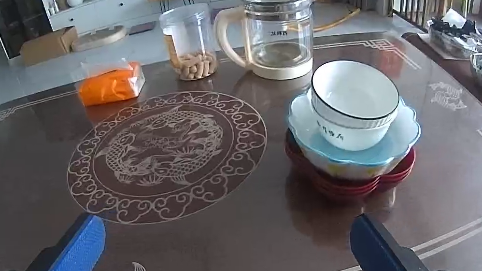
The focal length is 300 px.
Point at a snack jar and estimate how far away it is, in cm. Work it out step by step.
Pixel: (189, 47)
Edge pixels: (182, 6), (197, 80)
Size in pixels = √((197 − 182)² + (80 − 6)²) = 76 px
Physical size ≈ 17.1 cm
Depth = focal length × physical size / size in pixels = 300 × 17.1 / 76 = 67.5 cm
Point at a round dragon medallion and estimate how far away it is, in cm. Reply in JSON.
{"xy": [166, 158], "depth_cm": 47.9}
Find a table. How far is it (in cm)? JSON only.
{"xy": [29, 184], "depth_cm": 46.9}
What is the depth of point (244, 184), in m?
0.412
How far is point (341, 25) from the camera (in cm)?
208.4
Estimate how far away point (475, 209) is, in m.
0.293
